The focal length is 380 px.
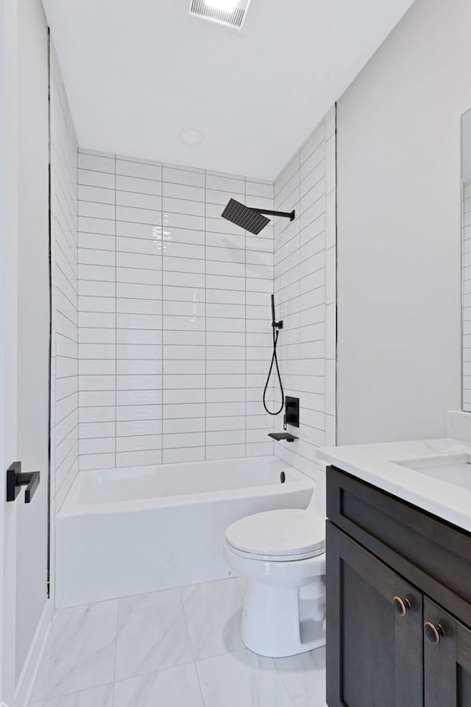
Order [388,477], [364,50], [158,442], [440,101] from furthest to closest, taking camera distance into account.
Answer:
[158,442] > [364,50] > [440,101] > [388,477]

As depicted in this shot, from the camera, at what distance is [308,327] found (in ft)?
8.03

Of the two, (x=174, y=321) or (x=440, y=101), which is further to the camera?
(x=174, y=321)

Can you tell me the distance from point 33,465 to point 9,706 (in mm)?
828

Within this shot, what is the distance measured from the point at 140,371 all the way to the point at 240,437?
3.03 feet

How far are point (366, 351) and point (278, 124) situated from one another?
4.93ft

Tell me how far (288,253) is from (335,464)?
6.52 ft

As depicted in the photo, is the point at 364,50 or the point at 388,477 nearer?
the point at 388,477

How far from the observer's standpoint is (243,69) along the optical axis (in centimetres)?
187

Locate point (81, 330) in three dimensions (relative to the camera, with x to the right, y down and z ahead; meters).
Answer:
(-1.06, -0.16, 2.61)

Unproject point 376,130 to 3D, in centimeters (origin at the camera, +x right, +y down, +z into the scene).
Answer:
(66, -104, 178)

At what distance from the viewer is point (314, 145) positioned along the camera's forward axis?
93.5 inches

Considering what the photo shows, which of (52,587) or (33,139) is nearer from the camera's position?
(33,139)

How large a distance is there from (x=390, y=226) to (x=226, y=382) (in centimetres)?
166

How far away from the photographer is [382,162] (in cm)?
174

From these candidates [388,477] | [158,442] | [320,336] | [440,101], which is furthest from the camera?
[158,442]

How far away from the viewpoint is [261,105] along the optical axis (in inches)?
84.4

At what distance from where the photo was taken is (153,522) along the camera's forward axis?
1.98 m

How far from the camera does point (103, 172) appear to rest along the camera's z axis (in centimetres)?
268

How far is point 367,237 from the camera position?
185 cm

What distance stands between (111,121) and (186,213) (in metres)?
0.76

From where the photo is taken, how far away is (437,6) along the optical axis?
1.43 meters

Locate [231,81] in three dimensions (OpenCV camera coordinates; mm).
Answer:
(-21, -1391, 1954)
